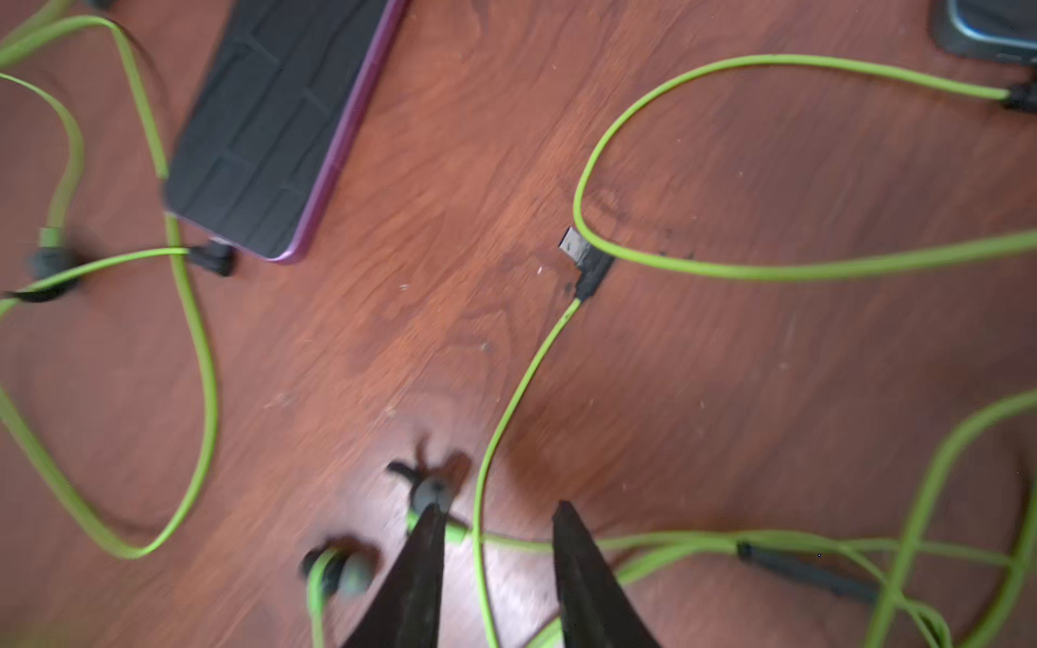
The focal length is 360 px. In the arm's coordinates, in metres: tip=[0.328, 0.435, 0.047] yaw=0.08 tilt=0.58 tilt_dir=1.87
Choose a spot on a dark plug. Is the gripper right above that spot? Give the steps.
Dark plug: at (216, 260)
Going straight down, the gripper lands at: (514, 488)
Offset right in the picture ≈ -0.116 m
Offset up in the picture ≈ 0.076 m
Picture right, in the arm's axes = (cos(yaw), sin(yaw)) = (cos(0.08), sin(0.08)) = (0.997, 0.080)
Picture up, in the arm's axes = (-sin(yaw), cos(yaw)) = (-0.080, 0.997)
Move = offset right × picture right + offset up × picture up = -0.116 × (0.997, 0.080) + 0.076 × (-0.080, 0.997) = (-0.122, 0.066) m
New position = tip + move = (0.328, 0.435) + (-0.122, 0.066) = (0.206, 0.501) m
Length of the move = √((-0.122)² + 0.066²) = 0.139 m
Lined up (within 0.02 m)? 0.139 ≥ 0.02, so no
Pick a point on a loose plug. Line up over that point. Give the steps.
Loose plug: at (586, 263)
Going straight down, the gripper lands at: (514, 488)
Offset right in the picture ≈ 0.025 m
Offset up in the picture ≈ 0.071 m
Picture right, in the arm's axes = (cos(yaw), sin(yaw)) = (cos(0.08), sin(0.08)) = (0.997, 0.080)
Picture up, in the arm's axes = (-sin(yaw), cos(yaw)) = (-0.080, 0.997)
Move = offset right × picture right + offset up × picture up = 0.025 × (0.997, 0.080) + 0.071 × (-0.080, 0.997) = (0.019, 0.073) m
New position = tip + move = (0.328, 0.435) + (0.019, 0.073) = (0.347, 0.508) m
Length of the move = √(0.019² + 0.073²) = 0.075 m
Lined up to begin with (within 0.02 m)? 0.075 ≥ 0.02, so no
